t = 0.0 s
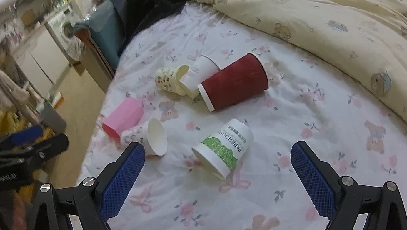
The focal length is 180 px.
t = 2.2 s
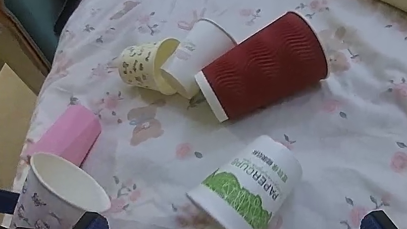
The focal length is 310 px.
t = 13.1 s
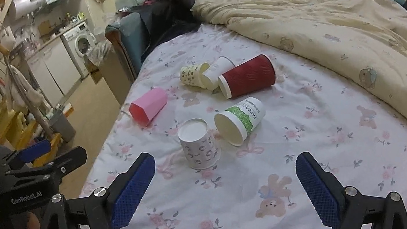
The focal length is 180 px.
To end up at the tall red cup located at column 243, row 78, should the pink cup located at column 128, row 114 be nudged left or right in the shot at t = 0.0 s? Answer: Right.
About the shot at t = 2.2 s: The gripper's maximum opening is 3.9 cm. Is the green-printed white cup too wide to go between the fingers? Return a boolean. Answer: True
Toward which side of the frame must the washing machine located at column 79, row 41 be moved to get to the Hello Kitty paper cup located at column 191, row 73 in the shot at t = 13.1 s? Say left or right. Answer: Right.
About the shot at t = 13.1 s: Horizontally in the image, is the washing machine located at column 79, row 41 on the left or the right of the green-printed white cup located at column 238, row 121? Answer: Left.
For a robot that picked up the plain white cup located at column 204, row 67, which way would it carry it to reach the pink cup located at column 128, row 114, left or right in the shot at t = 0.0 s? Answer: Left.
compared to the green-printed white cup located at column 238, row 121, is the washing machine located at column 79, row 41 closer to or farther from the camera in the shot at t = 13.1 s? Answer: Farther.
